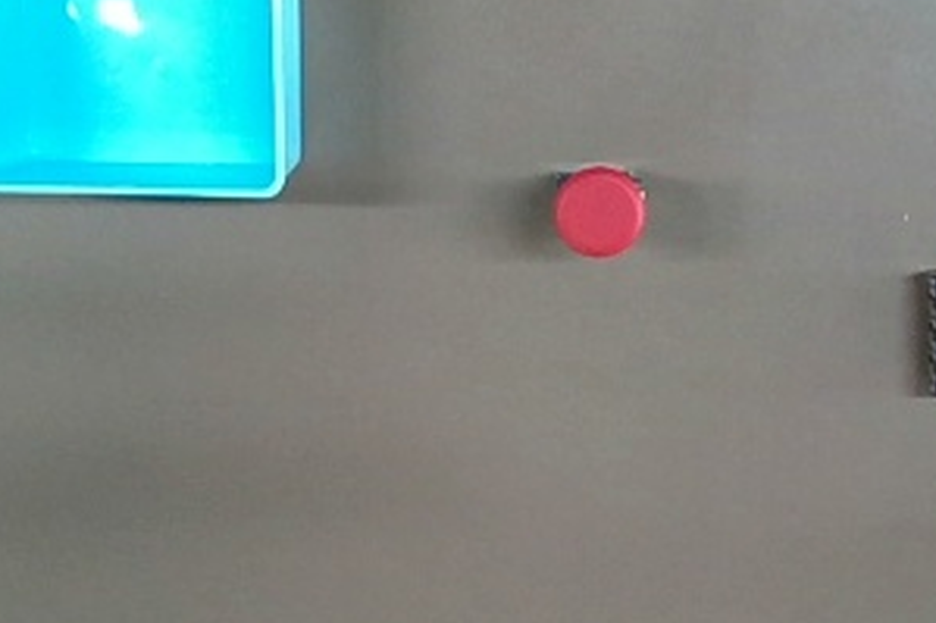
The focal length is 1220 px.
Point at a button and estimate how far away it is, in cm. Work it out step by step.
Location: (602, 208)
Opposite edges: (552, 212), (646, 212)
Span in the image = 646 - 552 = 94 px
Physical span ≈ 4.0 cm
Depth = focal length × physical span / span in the image = 1220 × 4.0 / 94 = 51.9 cm
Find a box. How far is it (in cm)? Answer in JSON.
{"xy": [292, 70], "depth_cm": 55.1}
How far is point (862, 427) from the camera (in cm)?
61.9
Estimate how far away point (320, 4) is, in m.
0.573
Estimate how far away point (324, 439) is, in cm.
61.1
